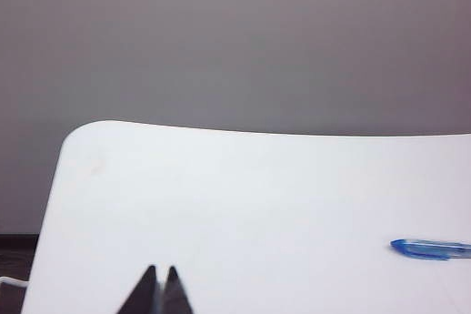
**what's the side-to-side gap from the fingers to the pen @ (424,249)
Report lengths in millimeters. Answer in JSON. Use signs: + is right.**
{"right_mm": 206}

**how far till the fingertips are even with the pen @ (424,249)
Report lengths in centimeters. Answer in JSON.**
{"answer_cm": 20.3}

